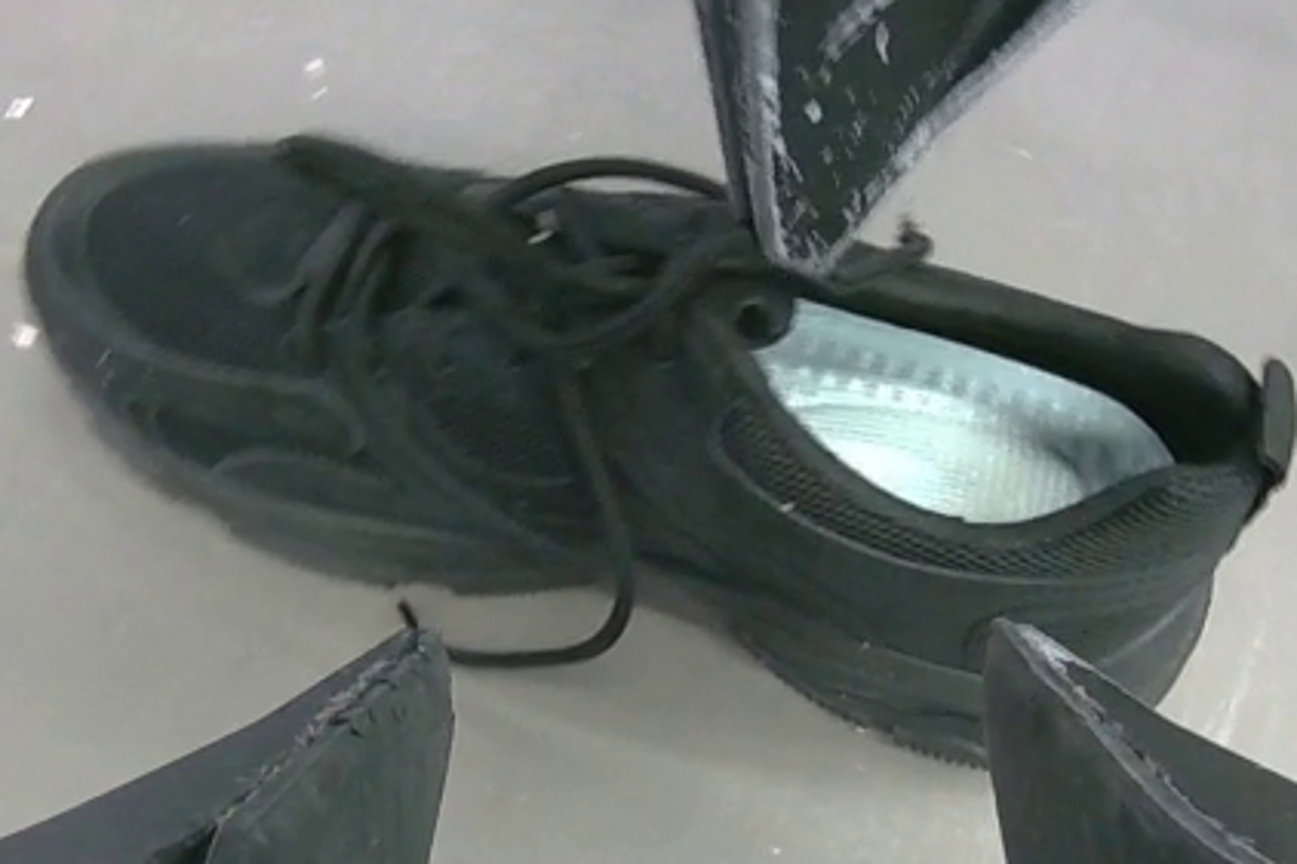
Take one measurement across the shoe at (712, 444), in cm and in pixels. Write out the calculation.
Real span ≈ 25.0 cm
Opposite edges: (39, 310), (1227, 547)
Apparent span = √((1227 − 39)² + (547 − 310)²) = 1211 px
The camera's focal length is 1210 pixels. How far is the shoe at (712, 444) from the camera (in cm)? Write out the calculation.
Distance from the camera = focal length × real span / apparent span = 1210 × 25.0 / 1211 = 25.0 cm
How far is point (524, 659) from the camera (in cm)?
29.4
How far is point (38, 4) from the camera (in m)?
0.360
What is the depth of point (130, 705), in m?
0.287
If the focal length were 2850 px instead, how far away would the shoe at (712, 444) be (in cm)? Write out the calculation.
Distance from the camera = focal length × real span / apparent span = 2850 × 25.0 / 1211 = 58.8 cm
